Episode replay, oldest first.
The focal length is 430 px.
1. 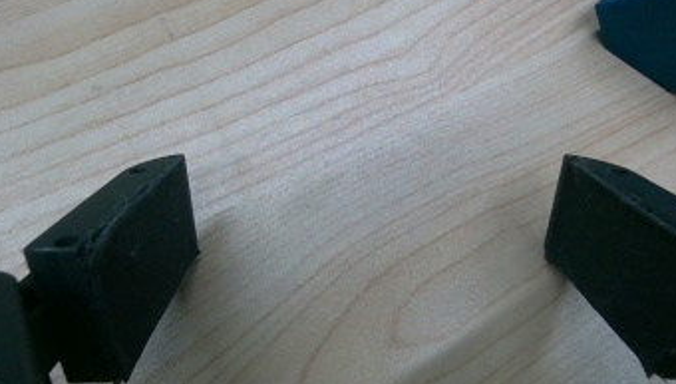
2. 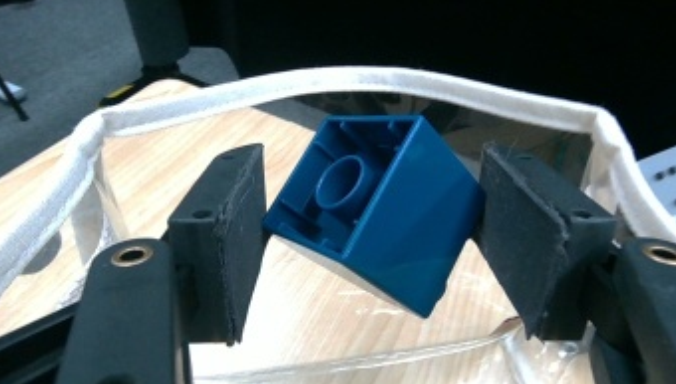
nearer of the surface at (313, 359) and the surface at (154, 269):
surface at (154, 269)
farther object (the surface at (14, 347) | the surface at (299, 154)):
surface at (299, 154)
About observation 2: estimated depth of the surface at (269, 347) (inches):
12
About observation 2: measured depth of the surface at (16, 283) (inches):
12
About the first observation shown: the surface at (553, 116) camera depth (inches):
5
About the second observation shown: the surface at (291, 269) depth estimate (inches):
13
